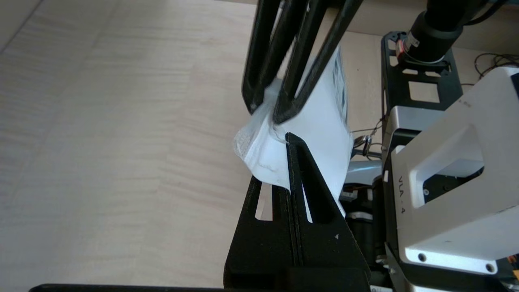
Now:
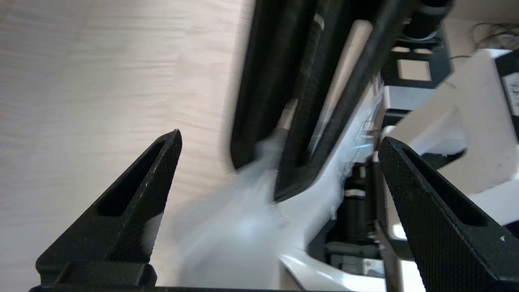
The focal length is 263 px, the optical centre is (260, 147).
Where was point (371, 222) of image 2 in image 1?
[380, 245]
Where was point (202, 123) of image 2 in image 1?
[213, 130]
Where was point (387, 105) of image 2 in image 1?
[395, 125]
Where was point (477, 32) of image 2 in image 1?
[482, 62]
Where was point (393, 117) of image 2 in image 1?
[403, 137]
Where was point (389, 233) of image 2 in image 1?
[400, 257]
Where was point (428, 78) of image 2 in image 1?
[437, 100]
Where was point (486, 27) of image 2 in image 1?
[490, 58]
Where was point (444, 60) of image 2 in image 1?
[453, 83]
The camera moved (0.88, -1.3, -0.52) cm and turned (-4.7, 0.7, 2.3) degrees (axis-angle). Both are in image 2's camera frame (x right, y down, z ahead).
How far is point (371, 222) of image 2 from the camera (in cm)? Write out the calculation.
Match in image 1: (380, 245)
Lens distortion: small
Without the rotation = (380, 245) rotated by (4.7, -0.7, -2.3) degrees = (376, 216)
Shift in y = 216 - 222 = -6 px, too small to triangulate
Depth by eye: about 50.9 cm
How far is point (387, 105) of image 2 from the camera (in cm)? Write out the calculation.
Match in image 1: (395, 125)
Lens distortion: small
Without the rotation = (395, 125) rotated by (4.7, -0.7, -2.3) degrees = (391, 98)
Shift in y = 98 - 105 = -7 px, too small to triangulate
Depth by eye: about 50.3 cm
